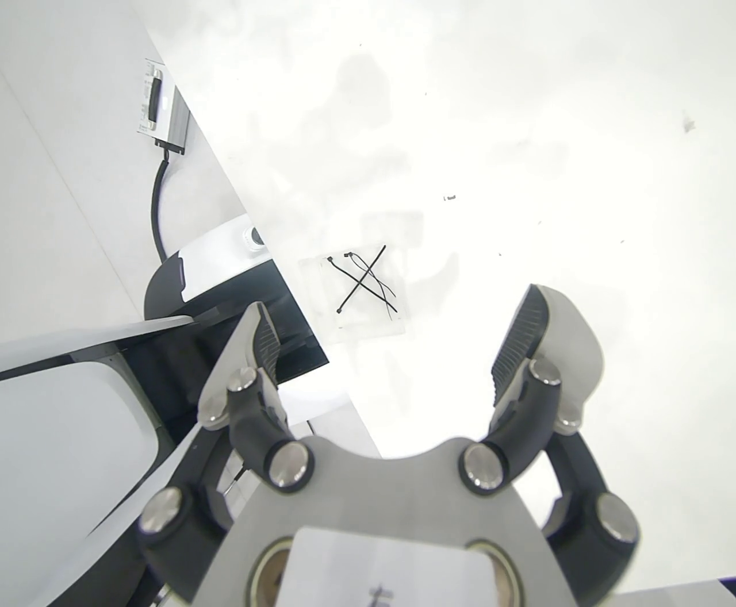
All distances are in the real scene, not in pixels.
* **point (615,33) distance from point (333,407):** 829 mm
* **point-to-point distance point (154,289)–point (543,16):** 959 mm
* **depth reading for point (154,289):** 712 mm
* **distance from point (245,259) to point (94,464):** 462 mm
* **point (543,16) depth estimate:** 224 mm
* **less depth (point (333,407) vs point (94,464)):** point (94,464)
